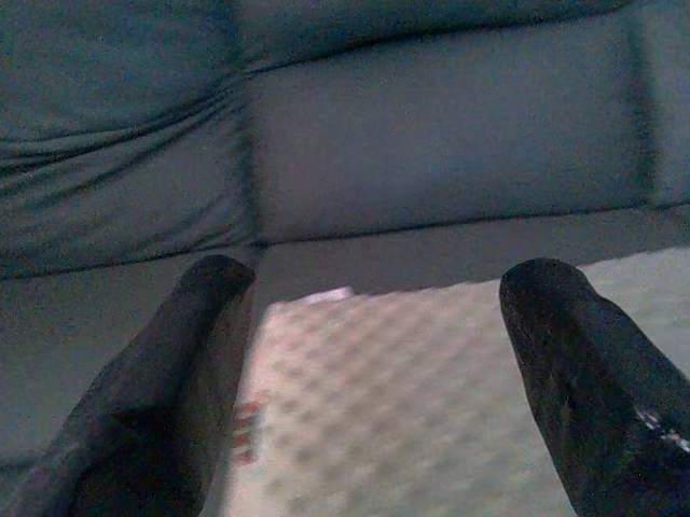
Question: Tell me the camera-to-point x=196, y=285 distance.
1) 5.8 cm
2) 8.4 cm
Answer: 2) 8.4 cm

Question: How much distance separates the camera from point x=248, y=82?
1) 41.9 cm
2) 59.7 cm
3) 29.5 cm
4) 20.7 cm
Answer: 2) 59.7 cm

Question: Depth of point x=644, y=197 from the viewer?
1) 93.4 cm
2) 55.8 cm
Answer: 2) 55.8 cm

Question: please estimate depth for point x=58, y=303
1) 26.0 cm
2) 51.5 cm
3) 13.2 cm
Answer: 2) 51.5 cm

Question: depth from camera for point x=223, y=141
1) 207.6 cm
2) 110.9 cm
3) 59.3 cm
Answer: 3) 59.3 cm

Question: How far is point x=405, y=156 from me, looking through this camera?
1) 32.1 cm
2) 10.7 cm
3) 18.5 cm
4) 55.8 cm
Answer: 4) 55.8 cm

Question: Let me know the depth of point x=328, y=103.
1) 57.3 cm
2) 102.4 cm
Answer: 1) 57.3 cm

